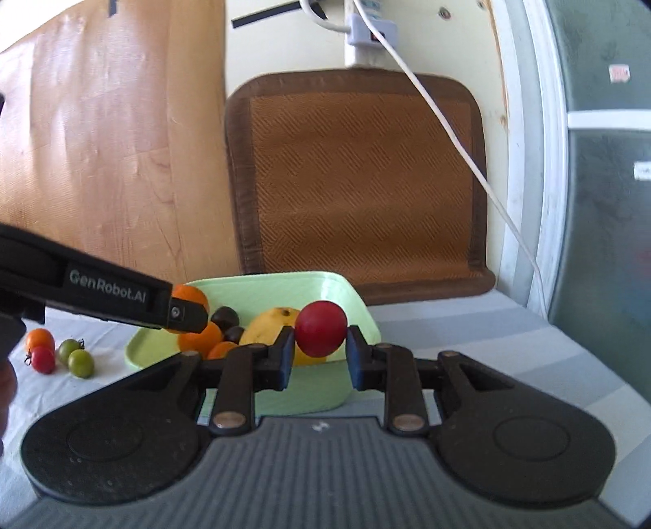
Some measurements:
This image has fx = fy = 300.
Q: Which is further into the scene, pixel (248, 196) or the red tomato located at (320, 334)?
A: Pixel (248, 196) is deeper.
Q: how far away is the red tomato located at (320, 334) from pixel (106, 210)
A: That's roughly 453 mm.
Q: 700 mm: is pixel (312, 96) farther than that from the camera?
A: no
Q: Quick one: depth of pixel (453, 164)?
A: Estimated at 403 mm.
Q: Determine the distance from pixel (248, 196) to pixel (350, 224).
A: The distance is about 146 mm.
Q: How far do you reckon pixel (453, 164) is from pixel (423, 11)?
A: Roughly 267 mm in a straight line.
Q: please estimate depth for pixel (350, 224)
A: Its depth is about 418 mm.
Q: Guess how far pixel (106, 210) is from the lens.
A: The camera is 403 mm from pixel (106, 210).
